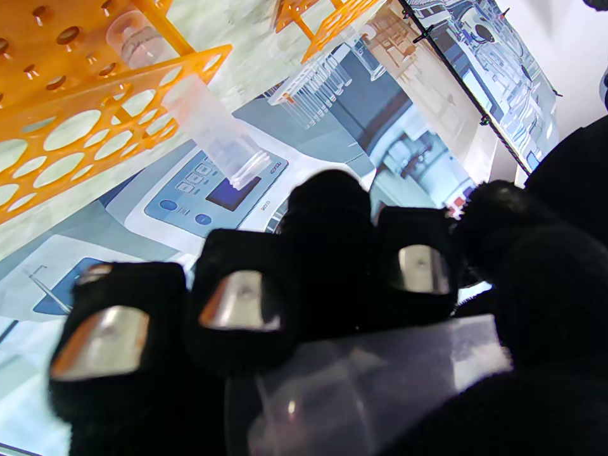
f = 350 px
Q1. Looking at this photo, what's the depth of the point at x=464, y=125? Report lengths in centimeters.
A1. Approx. 261.0 centimeters

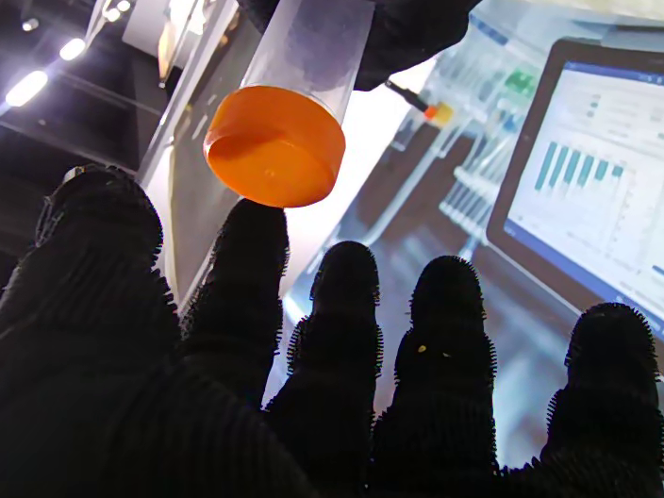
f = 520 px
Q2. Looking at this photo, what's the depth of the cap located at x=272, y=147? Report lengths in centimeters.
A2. Approx. 10.9 centimeters

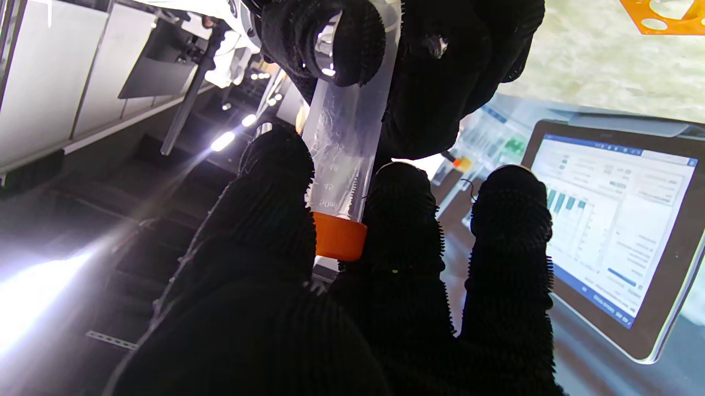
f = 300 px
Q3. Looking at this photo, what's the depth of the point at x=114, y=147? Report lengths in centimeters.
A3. Approx. 395.8 centimeters

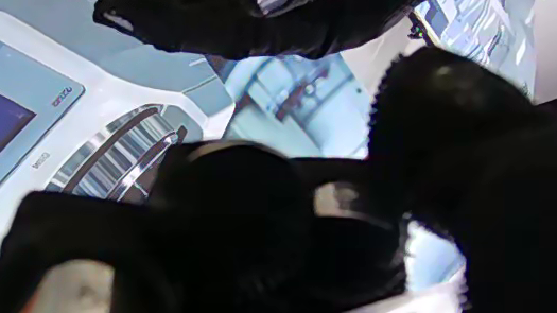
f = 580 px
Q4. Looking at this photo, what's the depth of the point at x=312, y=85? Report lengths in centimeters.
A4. Approx. 137.5 centimeters

